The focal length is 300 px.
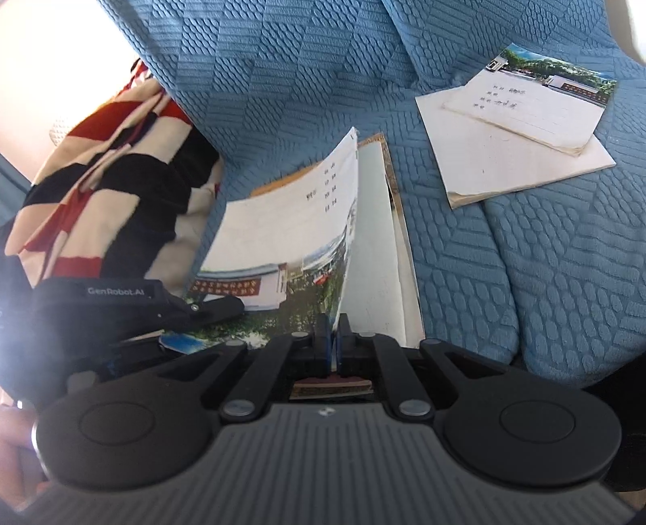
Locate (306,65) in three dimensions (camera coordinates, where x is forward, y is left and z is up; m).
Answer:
(0.349, 0.031, 0.260)

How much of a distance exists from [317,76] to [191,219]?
27.3 centimetres

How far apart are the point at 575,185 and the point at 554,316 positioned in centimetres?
11.8

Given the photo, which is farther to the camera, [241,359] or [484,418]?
[241,359]

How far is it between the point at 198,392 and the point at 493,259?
202 mm

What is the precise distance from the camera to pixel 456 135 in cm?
27.3

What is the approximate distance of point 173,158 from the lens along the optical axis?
405 mm

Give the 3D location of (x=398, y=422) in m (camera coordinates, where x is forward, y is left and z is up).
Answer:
(0.054, -0.014, -0.034)

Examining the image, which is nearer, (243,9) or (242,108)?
(243,9)

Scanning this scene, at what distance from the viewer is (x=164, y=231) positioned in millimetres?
364

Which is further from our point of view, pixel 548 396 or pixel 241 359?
pixel 241 359

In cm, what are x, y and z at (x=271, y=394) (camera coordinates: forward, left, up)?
(6.3, 1.3, -3.2)

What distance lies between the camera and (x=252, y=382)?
0.066 meters

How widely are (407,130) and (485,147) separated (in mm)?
98

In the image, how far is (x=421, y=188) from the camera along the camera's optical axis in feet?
0.861

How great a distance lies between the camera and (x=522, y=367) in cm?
14.6

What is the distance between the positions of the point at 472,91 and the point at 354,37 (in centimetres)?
16.3

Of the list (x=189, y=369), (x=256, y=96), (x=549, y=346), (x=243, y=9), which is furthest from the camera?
(x=256, y=96)

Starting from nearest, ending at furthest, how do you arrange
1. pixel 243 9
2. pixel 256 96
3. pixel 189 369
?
pixel 189 369
pixel 243 9
pixel 256 96

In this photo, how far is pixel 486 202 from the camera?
21.9 cm

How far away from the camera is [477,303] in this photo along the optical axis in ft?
0.600

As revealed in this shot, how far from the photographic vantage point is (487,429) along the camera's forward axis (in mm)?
47

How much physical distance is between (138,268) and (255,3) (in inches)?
14.75
